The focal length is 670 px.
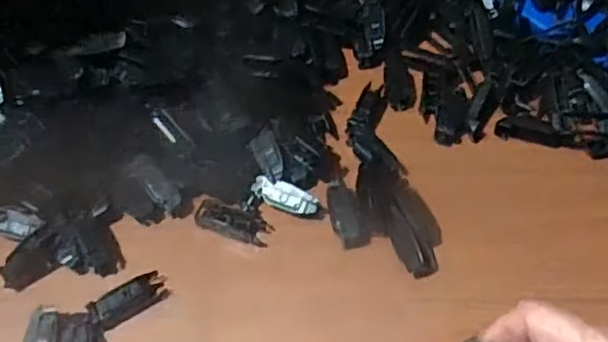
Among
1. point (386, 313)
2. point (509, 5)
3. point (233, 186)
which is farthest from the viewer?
point (509, 5)

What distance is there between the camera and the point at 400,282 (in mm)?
439

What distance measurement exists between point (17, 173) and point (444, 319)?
11.93 inches

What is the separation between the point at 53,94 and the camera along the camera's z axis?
47.1cm

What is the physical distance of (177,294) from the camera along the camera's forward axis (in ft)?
1.436

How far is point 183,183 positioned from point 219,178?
2.6 centimetres

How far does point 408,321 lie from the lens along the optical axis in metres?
0.420

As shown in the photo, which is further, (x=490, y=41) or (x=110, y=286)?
(x=490, y=41)

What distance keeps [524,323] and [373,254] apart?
0.160m

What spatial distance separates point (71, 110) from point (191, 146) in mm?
88

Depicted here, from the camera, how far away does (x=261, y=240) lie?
1.497ft

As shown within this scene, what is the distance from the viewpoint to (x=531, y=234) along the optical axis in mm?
440

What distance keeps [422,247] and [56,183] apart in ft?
0.838

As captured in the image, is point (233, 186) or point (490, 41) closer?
point (233, 186)

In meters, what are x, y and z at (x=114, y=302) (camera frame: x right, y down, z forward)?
(-0.120, 0.084, 0.426)

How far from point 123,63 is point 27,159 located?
0.097 meters

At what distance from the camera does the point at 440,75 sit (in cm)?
52.6

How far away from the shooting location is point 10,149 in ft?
1.537

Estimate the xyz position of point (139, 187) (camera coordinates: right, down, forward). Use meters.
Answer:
(-0.116, 0.012, 0.473)

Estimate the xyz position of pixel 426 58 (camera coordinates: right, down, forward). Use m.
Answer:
(0.100, -0.092, 0.539)

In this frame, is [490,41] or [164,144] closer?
[164,144]

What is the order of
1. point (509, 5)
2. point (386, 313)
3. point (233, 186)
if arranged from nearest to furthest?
point (386, 313)
point (233, 186)
point (509, 5)

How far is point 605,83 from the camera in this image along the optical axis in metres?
0.496
